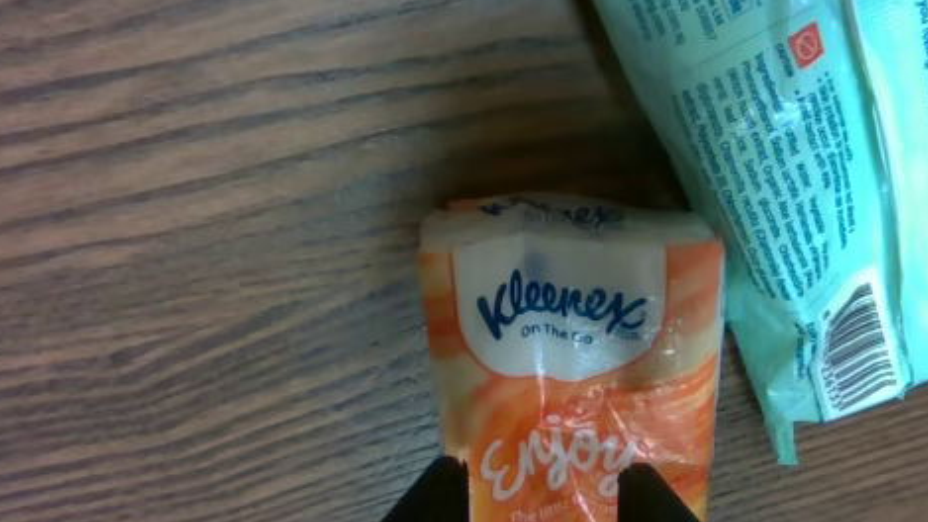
Operator: In an image editor, if I drag the packet near (883,52) horizontally until it overlaps the gripper, which direction, left or right, do I drag?
1: left
2: right
Robot: 1: left
Operator: If the image is revealed gradually from the bottom up, which of the packet near (883,52) or the white barcode label near (861,378) appears last?
1: the white barcode label
2: the packet
Robot: 2: the packet
Operator: If the photo were flipped vertically, which side would the packet near (883,52) be on, right or left?
1: left
2: right
Robot: 2: right
Operator: Scanning sideways across the image, starting from which edge, right or left, would the white barcode label near (861,378) turn up later?
1: left
2: right
Robot: 1: left
